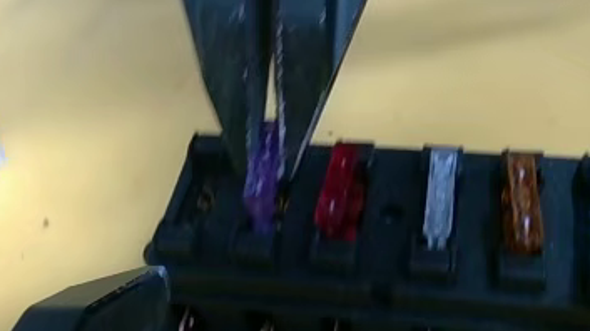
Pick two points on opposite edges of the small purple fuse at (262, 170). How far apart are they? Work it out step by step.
Physical span: about 2.0 cm
Endpoints: (255, 231), (269, 121)
Span in the image = sqrt((269 - 255)^2 + (231 - 121)^2) = 111 px
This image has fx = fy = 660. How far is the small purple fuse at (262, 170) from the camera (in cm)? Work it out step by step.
Depth = focal length * physical span / span in the image = 660 * 2.0 / 111 = 11.9 cm
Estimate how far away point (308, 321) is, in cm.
12.6
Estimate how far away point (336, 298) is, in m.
0.120
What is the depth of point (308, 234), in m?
0.124
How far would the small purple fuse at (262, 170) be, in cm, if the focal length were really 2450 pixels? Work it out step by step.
Depth = focal length * physical span / span in the image = 2450 * 2.0 / 111 = 44.1 cm
